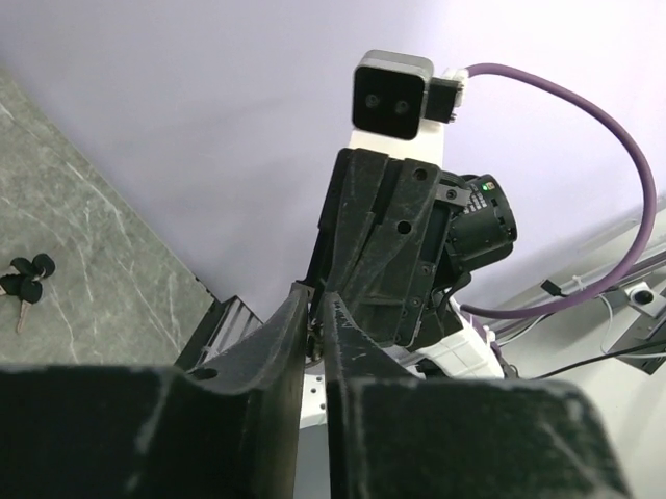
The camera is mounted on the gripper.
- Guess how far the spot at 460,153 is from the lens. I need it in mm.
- 655 millimeters.
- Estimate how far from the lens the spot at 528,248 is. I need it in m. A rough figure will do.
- 0.73 meters.
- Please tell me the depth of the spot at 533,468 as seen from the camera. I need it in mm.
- 30 millimeters.
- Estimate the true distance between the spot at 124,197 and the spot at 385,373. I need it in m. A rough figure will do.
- 0.70 meters.
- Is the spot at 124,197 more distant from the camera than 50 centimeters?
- Yes.
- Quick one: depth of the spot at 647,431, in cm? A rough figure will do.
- 97 centimeters.
